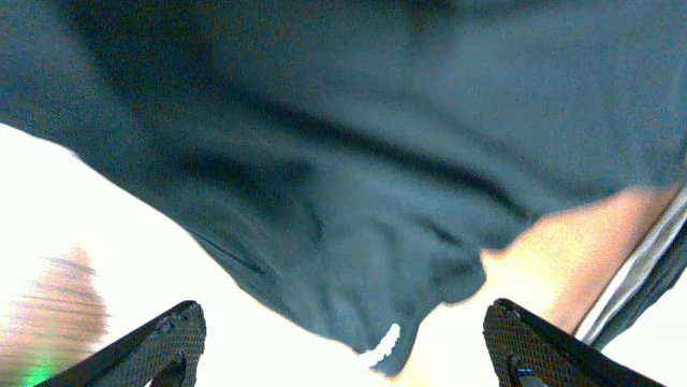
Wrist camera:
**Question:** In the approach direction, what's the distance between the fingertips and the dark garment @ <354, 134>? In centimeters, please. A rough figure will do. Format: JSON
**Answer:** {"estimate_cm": 12}

